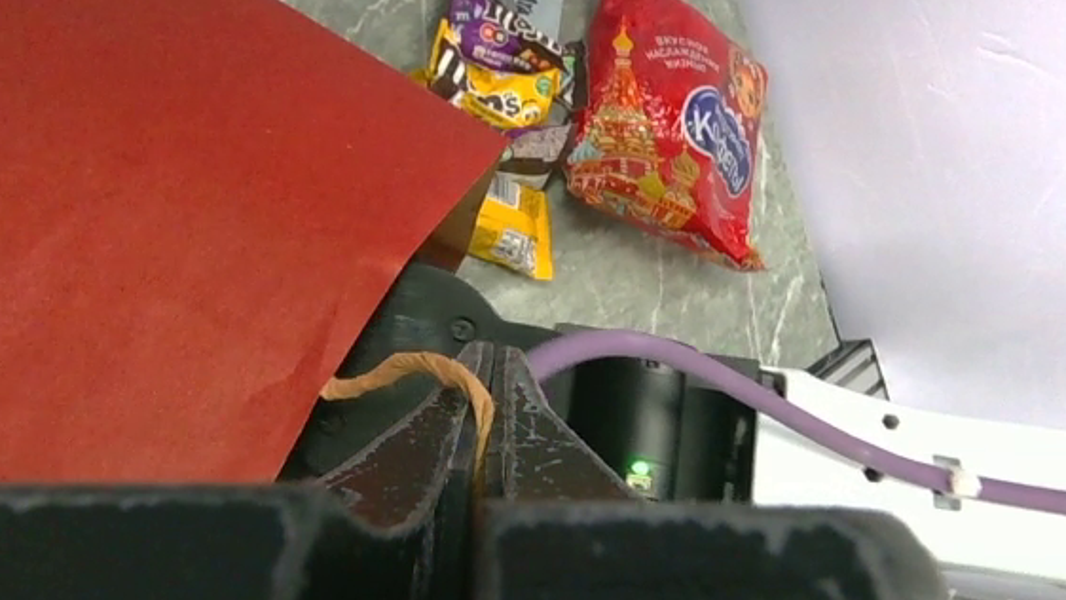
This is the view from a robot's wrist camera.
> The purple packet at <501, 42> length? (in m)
0.078 m
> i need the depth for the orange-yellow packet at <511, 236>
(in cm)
49.5 cm
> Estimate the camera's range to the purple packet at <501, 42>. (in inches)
20.1 in
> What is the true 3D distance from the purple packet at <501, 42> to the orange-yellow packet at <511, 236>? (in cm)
13.5 cm
